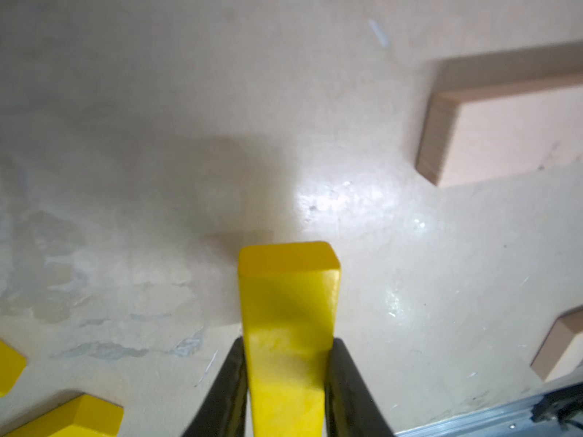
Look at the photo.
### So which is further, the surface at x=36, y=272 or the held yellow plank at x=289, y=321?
the surface at x=36, y=272

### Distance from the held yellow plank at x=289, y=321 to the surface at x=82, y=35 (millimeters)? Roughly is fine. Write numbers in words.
ninety-one millimetres

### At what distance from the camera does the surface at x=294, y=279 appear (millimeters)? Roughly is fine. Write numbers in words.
sixty-eight millimetres

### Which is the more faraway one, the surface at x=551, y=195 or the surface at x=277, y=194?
the surface at x=551, y=195

